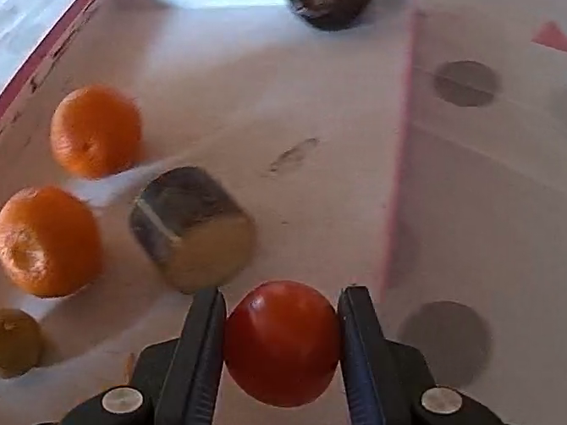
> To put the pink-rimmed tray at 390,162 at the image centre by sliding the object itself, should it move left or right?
Left.
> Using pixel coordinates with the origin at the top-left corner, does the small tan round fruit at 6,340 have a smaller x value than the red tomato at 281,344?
Yes.
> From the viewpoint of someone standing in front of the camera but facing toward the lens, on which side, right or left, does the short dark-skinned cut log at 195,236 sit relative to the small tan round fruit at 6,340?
Left.
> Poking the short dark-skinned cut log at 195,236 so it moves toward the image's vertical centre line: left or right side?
Left.
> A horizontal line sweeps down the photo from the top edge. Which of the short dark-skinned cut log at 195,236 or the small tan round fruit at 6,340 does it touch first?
The short dark-skinned cut log.
